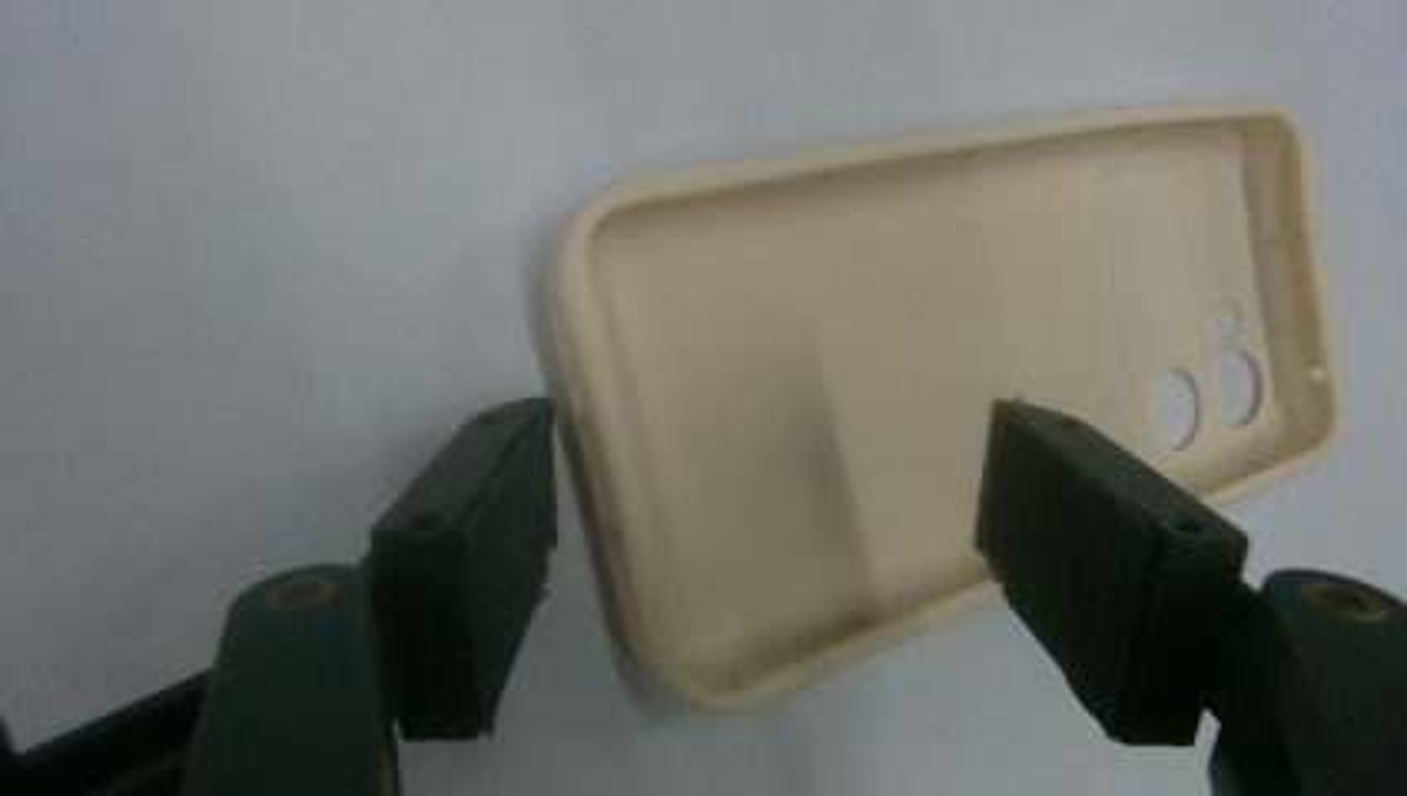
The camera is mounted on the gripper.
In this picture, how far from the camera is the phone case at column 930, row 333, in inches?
It's roughly 6in from the lens.
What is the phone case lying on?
A pale, plain surface
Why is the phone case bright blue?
It isn't blue; it's beige.
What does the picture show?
A beige phone case lies open side up on a pale, plain surface, with the two dark jaws of a gripper reaching in from the bottom.
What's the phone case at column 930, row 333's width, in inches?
I'd say 4in.
